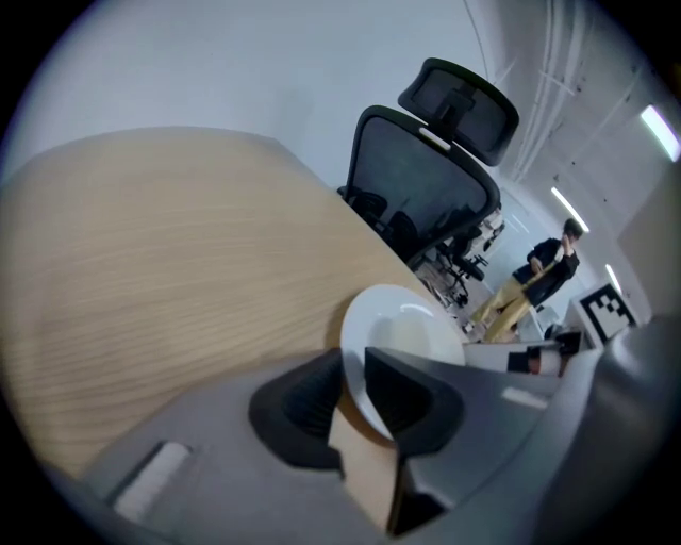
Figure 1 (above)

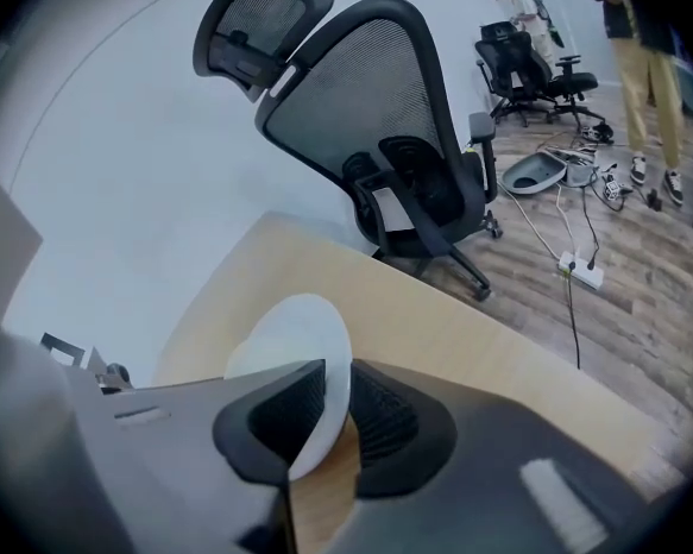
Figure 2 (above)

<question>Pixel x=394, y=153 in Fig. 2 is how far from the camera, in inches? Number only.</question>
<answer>15.6</answer>
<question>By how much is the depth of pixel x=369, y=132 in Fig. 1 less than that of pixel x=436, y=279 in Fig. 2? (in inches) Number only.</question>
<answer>16.0</answer>
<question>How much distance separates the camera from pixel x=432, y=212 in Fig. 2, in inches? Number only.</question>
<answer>17.9</answer>
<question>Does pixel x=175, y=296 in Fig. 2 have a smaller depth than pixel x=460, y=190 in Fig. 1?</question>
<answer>no</answer>
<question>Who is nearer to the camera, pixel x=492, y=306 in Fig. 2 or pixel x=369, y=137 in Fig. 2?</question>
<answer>pixel x=369, y=137 in Fig. 2</answer>
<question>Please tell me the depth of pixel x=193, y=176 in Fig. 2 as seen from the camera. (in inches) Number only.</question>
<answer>21.5</answer>
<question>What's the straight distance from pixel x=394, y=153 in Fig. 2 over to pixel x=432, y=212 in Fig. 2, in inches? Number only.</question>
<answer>7.3</answer>
